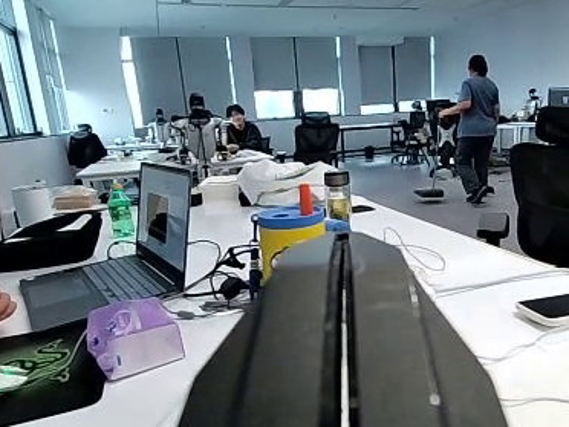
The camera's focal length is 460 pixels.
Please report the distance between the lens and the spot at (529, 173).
About 153.8 cm.

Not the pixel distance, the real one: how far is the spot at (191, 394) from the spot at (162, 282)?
Estimated: 92.4 cm.

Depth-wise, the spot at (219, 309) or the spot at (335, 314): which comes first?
The nearer one is the spot at (335, 314).

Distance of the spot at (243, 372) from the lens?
The depth is 6.3 cm.

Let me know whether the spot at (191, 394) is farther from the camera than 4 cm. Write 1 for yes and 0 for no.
1

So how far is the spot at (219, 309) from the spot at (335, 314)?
The distance is about 76.6 cm.

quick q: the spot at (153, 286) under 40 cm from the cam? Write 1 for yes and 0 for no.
0

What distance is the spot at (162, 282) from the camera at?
About 95.3 cm from the camera.

